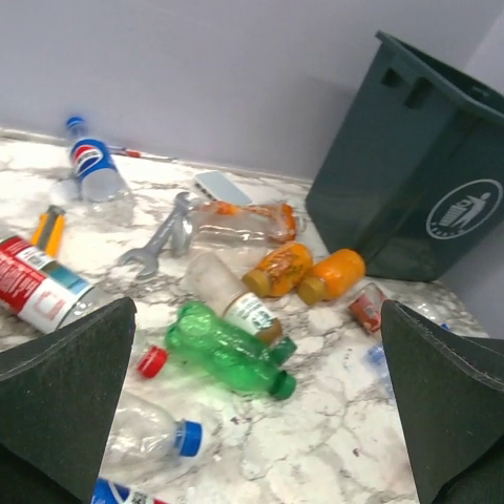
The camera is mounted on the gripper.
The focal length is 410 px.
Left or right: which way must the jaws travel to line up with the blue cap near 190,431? Left.
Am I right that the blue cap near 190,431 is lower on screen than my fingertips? Yes.
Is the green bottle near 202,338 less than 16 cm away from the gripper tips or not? No.
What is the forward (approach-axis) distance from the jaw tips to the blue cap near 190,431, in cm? Roughly 4 cm.
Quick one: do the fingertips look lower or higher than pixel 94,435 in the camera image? Higher.
